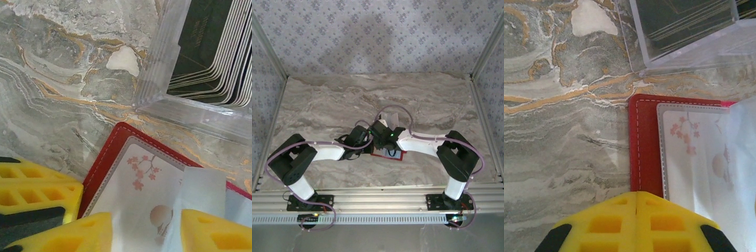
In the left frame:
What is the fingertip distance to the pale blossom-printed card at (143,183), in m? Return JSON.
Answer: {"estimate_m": 0.043}
